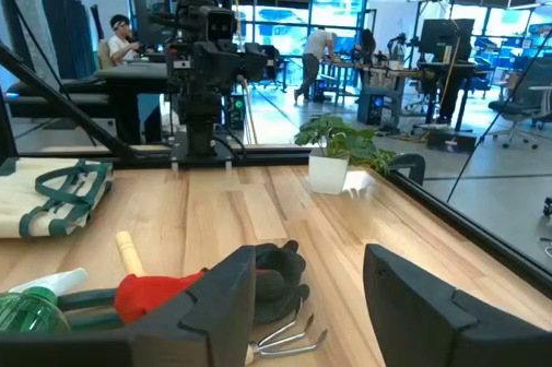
**Cropping away the half of the image without the wooden handle at pixel (125, 245), which half would be kept, right or left?**
left

**If the green spray bottle at pixel (21, 310) and the wooden handle at pixel (125, 245) traded places, would the wooden handle at pixel (125, 245) then be on the right or left of the green spray bottle at pixel (21, 310) in the photo?**
left

**Should the operator aim the camera further right or left to push the green spray bottle at pixel (21, 310) out of the frame sooner?**
right

**If you slide a sheet of paper down over the printed photo from its top edge, which of the wooden handle at pixel (125, 245) or the green spray bottle at pixel (21, 310) gets hidden first?**
the wooden handle

**A caption banner slides in from one edge of the photo. From which edge, bottom or top, must it come to cover the wooden handle at pixel (125, 245) before the green spray bottle at pixel (21, 310)?**
top

